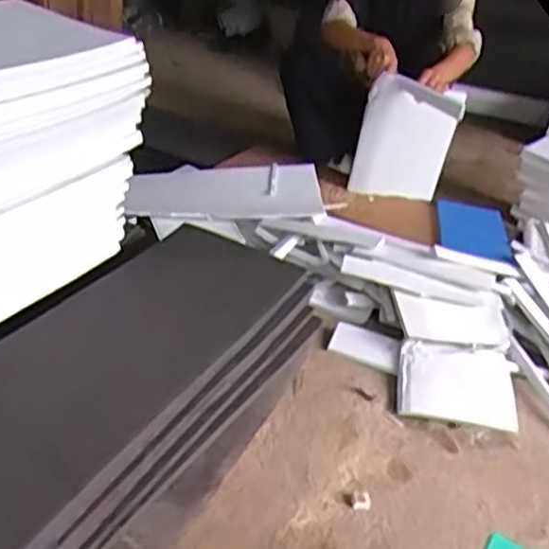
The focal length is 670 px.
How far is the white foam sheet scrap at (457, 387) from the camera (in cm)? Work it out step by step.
Edge pixels: (397, 377), (514, 393)
True size ≈ 21.0 cm
Apparent size = sqrt((514 - 397)^2 + (393 - 377)^2) = 118 px
Distance = focal length * true size / apparent size = 670 * 21.0 / 118 = 119.2 cm
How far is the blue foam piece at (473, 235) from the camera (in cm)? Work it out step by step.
Edge pixels: (435, 202), (511, 262)
True size ≈ 21.3 cm
Apparent size = sqrt((511 - 435)^2 + (262 - 202)^2) = 97 px
Distance = focal length * true size / apparent size = 670 * 21.3 / 97 = 147.1 cm
